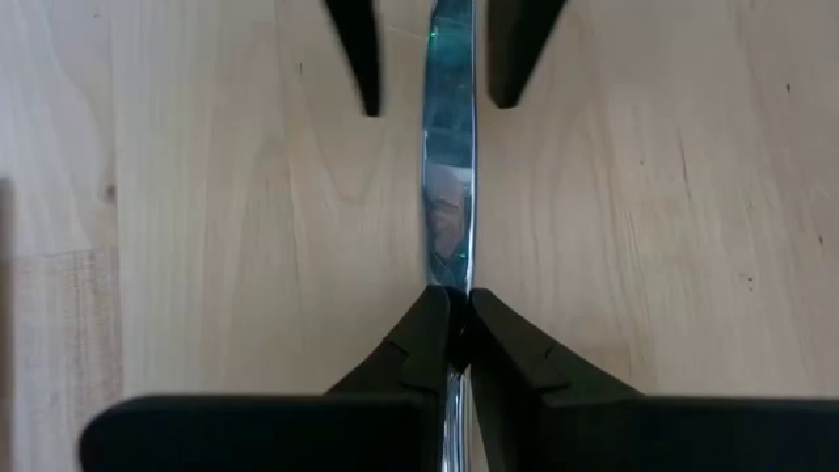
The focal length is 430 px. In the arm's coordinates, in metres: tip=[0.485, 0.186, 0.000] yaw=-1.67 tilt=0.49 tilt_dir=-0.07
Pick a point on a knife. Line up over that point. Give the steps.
Knife: at (446, 197)
Going straight down, the gripper lands at: (458, 305)
Offset right in the image ≈ -0.004 m
Offset up in the image ≈ 0.027 m
Image right, in the arm's axes = (cos(yaw), sin(yaw)) = (cos(-1.67), sin(-1.67)) = (-0.099, -0.995)
Image up, in the arm's axes = (-sin(yaw), cos(yaw)) = (0.995, -0.099)
Move = offset right · image right + offset up · image up = -0.004 · (-0.099, -0.995) + 0.027 · (0.995, -0.099) = (0.027, 0.001) m
Goal = tip + move = (0.485, 0.186) + (0.027, 0.001) = (0.512, 0.187) m
Distance to move = √(0.027² + 0.001²) = 0.027 m
Lined up before the move (within 0.02 m)? 0.027 ≥ 0.02, so no
